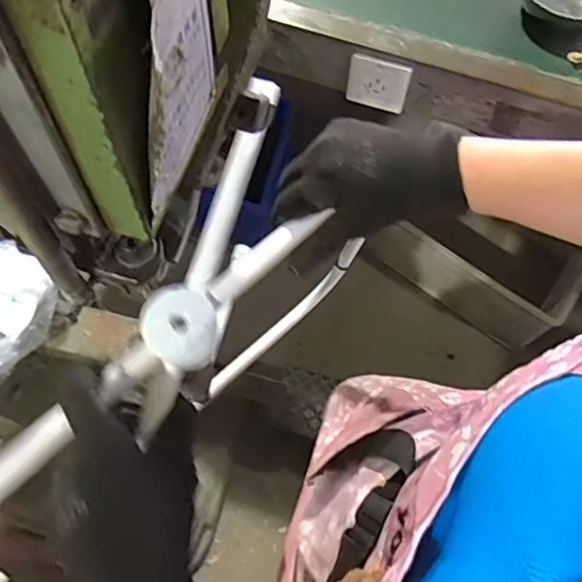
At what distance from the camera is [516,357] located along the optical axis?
60.14 inches

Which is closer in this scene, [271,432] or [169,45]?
[169,45]

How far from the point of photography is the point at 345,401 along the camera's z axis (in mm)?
831

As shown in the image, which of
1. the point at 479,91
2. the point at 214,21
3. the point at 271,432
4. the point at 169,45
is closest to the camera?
the point at 169,45

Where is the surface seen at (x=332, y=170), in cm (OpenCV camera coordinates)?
(2.7, -8.1, 37.2)

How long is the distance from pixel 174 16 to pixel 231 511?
51.69 inches

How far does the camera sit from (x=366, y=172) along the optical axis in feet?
1.23

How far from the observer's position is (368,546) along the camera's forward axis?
1.217 feet

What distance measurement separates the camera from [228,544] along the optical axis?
1336 millimetres

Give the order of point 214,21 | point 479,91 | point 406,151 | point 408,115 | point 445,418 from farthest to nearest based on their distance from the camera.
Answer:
point 408,115, point 479,91, point 445,418, point 406,151, point 214,21

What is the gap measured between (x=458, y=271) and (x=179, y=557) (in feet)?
3.97

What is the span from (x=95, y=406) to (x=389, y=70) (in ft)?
2.13

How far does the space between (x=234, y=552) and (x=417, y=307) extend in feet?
2.48

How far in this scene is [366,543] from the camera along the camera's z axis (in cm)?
37.4

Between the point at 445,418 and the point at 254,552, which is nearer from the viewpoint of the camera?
the point at 445,418

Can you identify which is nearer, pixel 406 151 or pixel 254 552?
pixel 406 151

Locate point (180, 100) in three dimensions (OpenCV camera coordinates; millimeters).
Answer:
(-41, -72, 208)

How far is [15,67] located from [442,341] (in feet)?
4.96

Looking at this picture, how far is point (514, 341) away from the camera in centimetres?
150.1

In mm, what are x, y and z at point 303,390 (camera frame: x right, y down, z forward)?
(31, 221, 1349)

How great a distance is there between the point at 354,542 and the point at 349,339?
116.6 centimetres

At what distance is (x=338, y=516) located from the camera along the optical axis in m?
0.43

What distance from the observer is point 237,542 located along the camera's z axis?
134.2cm
